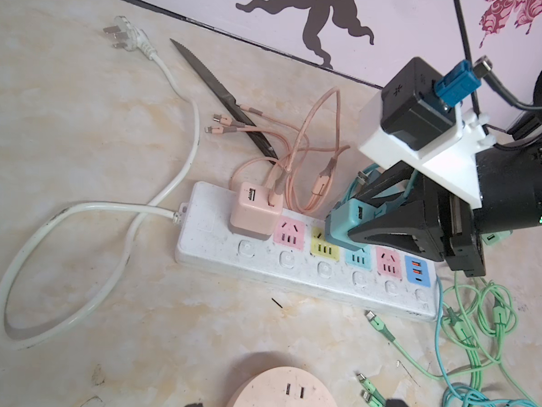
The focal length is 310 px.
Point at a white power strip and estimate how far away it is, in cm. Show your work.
Location: (383, 281)
Endpoints: (300, 292), (319, 220)
Apparent span = √((319 − 300)² + (292 − 220)²) = 74 px
Physical span ≈ 8.0 cm
Depth = focal length × physical span ÷ apparent span = 310 × 8.0 ÷ 74 = 33.5 cm
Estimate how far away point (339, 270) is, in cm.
32.3
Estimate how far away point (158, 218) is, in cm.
30.1
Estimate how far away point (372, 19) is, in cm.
53.7
